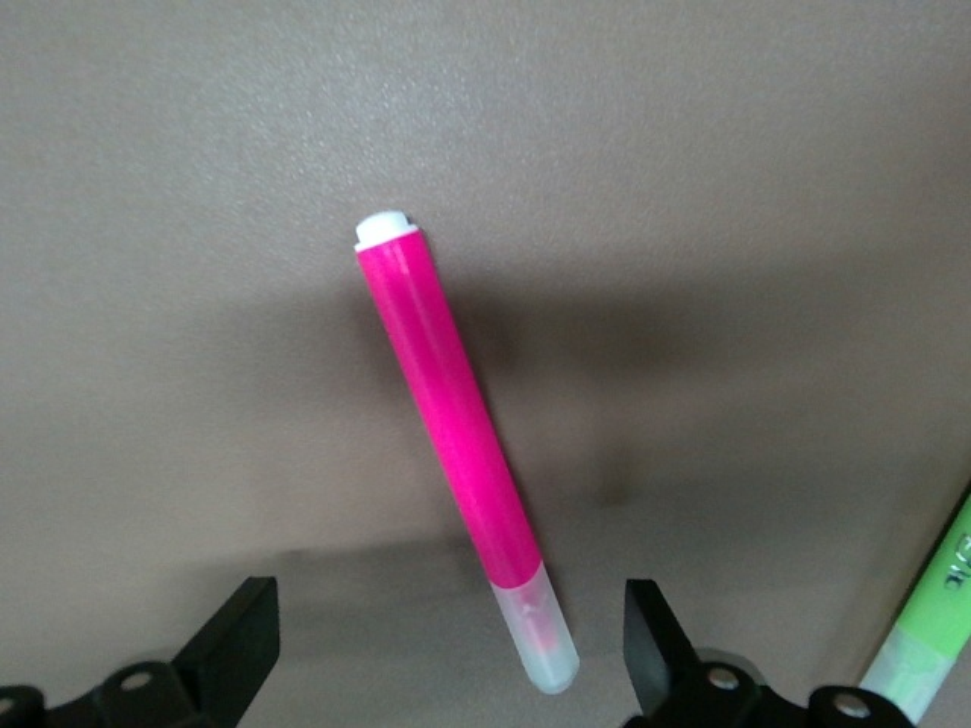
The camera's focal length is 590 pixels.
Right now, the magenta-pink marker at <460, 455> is 4.7 centimetres from the gripper tips.
